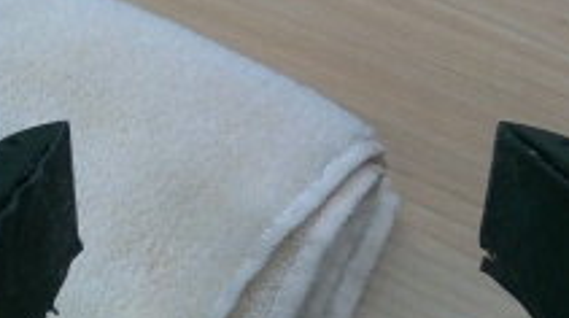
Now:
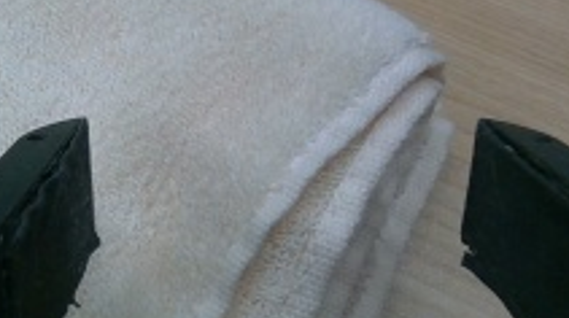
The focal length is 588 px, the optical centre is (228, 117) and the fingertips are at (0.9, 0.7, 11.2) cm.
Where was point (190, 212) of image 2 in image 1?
[184, 272]
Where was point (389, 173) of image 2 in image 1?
[341, 241]
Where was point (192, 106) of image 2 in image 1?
[186, 187]
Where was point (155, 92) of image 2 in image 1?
[156, 176]
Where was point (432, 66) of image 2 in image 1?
[374, 155]
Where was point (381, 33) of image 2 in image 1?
[333, 130]
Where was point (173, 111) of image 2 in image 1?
[171, 192]
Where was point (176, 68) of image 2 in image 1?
[173, 157]
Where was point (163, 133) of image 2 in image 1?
[162, 209]
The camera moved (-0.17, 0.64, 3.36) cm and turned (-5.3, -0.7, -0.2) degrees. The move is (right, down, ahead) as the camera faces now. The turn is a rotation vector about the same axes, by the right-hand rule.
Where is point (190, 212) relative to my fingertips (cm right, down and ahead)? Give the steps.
Match in image 1: (184, 272)
Lens distortion: small
With the camera's turn undone = (184, 272) rotated by (5.3, 0.7, 0.2) degrees = (192, 215)
Disparity in y = 215 - 212 = 3 px, too small to triangulate
Depth ≈ 11.4 cm
Right of the camera = (x - centre x) · depth / focal length = (190 - 228) · 11.4 / 588 = -0.7 cm
Down from the camera = (y - centre y) · depth / focal length = (212 - 117) · 11.4 / 588 = 1.8 cm
Offset = (right, down, depth) - fingertips = (-0.7, 1.8, 11.4) - (0.9, 0.7, 11.2) = (-1.6, 1.1, 0.2) cm
Between the fingers? maybe
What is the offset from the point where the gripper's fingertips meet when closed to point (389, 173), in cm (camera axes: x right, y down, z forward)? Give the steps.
Match in image 1: (341, 241)
Lens distortion: small
With the camera's turn undone = (341, 241) rotated by (5.3, 0.7, 0.2) degrees = (346, 186)
Disparity in x = 346 - 389 = -43 px
Pixels from centre = 346 - 228 = 118 px
Depth = (focal length · move right - pixels from centre · move ahead) / disparity = (588 · (-0.17) - 118 · 3.36) / (-43) = (-99.96 - 396.48) / (-43) = -496.44 / (-43) = 11.5 cm
Right of the camera = (x - centre x) · depth / focal length = (389 - 228) · 11.5 / 588 = 3.1 cm
Down from the camera = (y - centre y) · depth / focal length = (173 - 117) · 11.5 / 588 = 1.1 cm
Offset = (right, down, depth) - fingertips = (3.1, 1.1, 11.5) - (0.9, 0.7, 11.2) = (2.2, 0.4, 0.3) cm
Between the fingers? maybe
